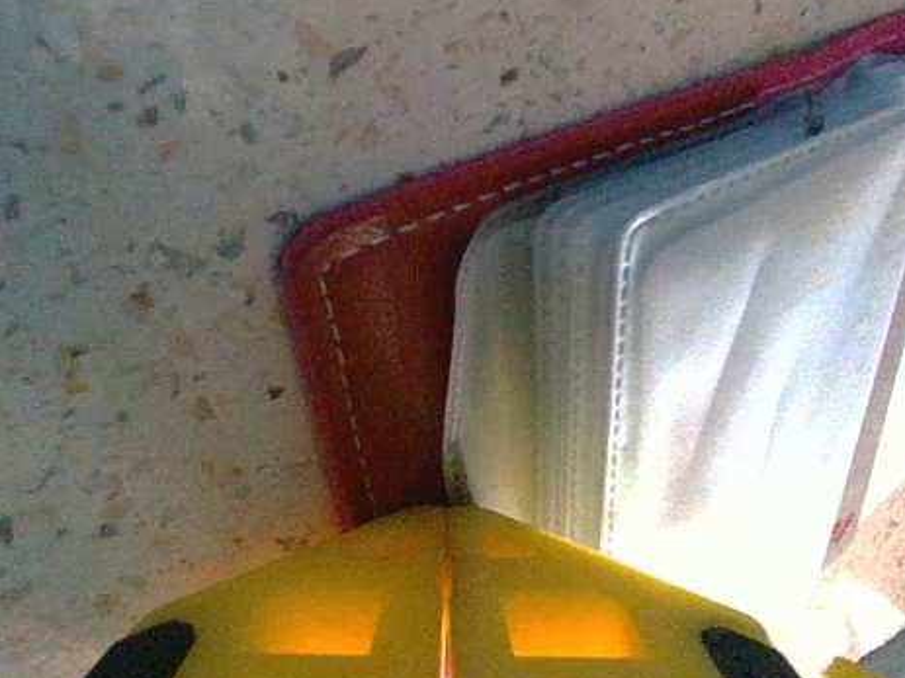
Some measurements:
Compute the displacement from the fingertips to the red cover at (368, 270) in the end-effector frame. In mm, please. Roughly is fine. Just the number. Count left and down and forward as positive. 8, -40, -4
